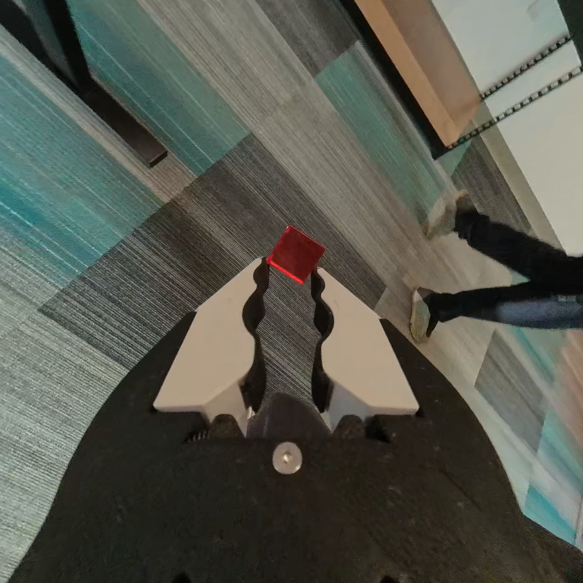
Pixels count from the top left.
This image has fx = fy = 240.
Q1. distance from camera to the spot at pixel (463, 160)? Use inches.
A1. 64.3 inches

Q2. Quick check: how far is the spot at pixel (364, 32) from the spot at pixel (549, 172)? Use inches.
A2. 62.2 inches

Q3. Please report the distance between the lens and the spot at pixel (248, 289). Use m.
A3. 0.110 metres

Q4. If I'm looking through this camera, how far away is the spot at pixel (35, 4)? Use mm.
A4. 518 millimetres

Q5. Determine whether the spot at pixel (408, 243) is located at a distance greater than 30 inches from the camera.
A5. yes

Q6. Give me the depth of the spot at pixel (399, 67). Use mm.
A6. 1272 millimetres

